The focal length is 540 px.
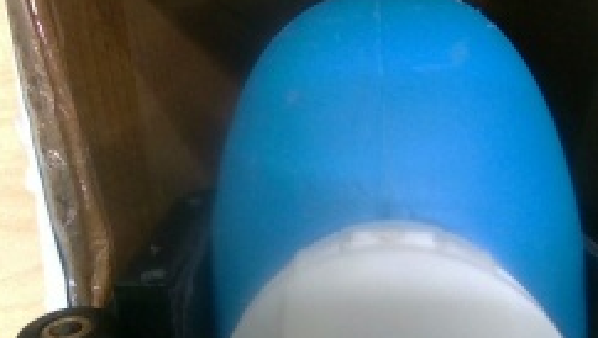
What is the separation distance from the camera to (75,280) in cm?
7.2

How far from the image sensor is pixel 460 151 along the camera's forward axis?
0.236 ft

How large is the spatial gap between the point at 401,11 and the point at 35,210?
0.264 meters

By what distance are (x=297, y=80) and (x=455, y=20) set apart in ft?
0.085

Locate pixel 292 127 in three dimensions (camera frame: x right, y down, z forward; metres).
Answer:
(-0.001, -0.006, 0.077)

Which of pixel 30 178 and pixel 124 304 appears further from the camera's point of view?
pixel 30 178

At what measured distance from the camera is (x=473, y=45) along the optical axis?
79mm

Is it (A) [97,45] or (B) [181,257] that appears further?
(A) [97,45]

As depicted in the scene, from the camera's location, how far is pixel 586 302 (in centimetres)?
7.6

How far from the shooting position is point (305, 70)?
0.080 meters

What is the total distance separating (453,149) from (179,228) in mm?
44

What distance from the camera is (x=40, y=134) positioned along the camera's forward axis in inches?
3.27

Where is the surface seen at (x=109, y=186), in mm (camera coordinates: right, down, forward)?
(-28, 3, 82)

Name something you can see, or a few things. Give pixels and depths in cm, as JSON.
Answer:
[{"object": "blue bottle", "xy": [394, 178], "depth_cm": 7.1}, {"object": "brown box walls", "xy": [107, 80], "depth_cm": 9.7}]

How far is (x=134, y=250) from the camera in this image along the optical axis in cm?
8.1

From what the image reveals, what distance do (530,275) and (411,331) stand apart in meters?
0.024

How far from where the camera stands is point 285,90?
8.0 cm
